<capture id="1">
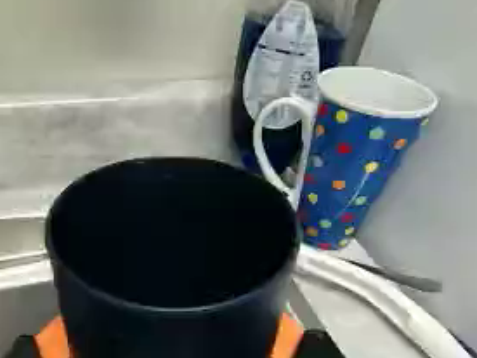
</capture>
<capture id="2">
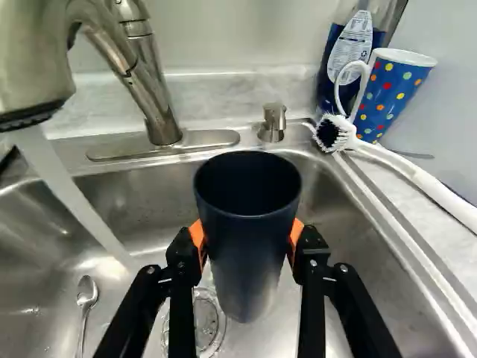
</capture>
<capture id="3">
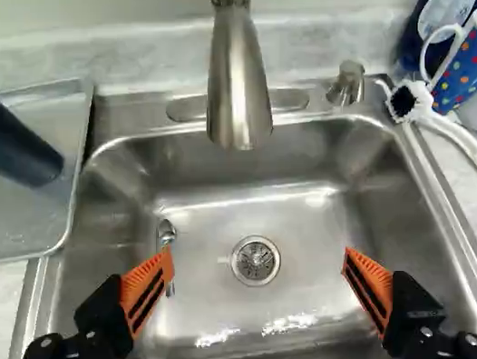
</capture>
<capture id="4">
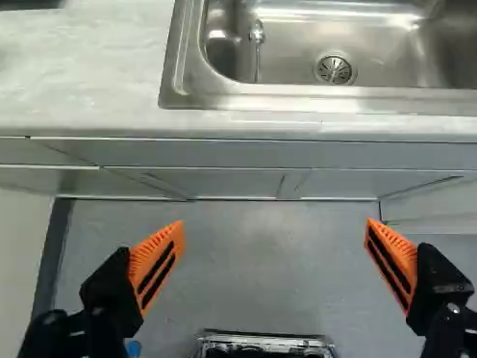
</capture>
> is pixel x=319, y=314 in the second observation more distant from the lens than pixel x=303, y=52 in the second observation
no
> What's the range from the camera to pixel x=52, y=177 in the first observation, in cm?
I'd say 40.5 centimetres.
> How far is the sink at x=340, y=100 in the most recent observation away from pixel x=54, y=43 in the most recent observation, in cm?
42.7 centimetres
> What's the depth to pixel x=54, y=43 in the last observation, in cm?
Close to 37.1 centimetres.
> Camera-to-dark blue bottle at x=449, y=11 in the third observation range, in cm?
About 32.0 centimetres.
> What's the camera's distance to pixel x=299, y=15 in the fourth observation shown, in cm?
56.4 centimetres.
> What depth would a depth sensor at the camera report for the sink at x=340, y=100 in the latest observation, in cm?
Estimated at 29.1 centimetres.
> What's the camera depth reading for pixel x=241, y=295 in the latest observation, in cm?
I'd say 104.4 centimetres.
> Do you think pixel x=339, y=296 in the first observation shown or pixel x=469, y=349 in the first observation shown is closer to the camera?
Pixel x=469, y=349 in the first observation shown is closest.
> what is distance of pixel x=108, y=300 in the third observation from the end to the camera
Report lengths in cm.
I'd estimate 33.4 centimetres.
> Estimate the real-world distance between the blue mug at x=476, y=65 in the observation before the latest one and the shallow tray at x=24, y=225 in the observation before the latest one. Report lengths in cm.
My estimate is 69.3 centimetres.
